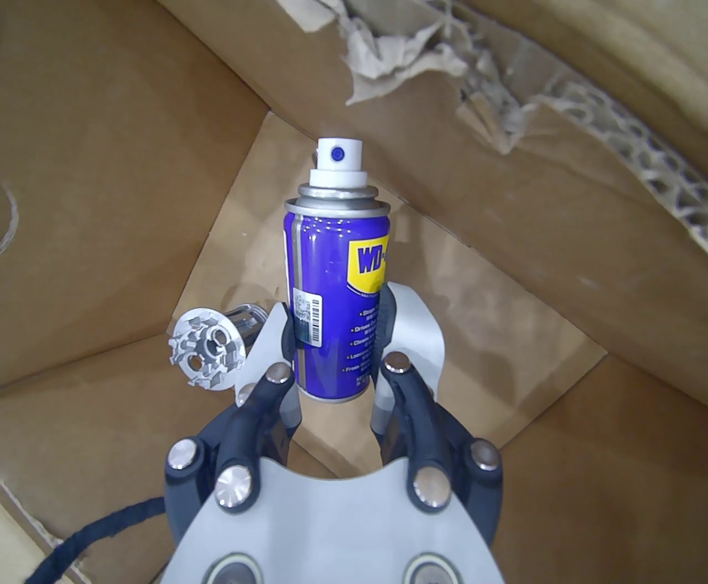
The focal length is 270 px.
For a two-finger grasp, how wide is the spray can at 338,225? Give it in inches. I'd estimate 1.5 inches.
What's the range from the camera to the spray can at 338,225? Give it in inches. About 3.6 inches from the camera.
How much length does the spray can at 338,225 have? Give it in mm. Somewhere around 107 millimeters.
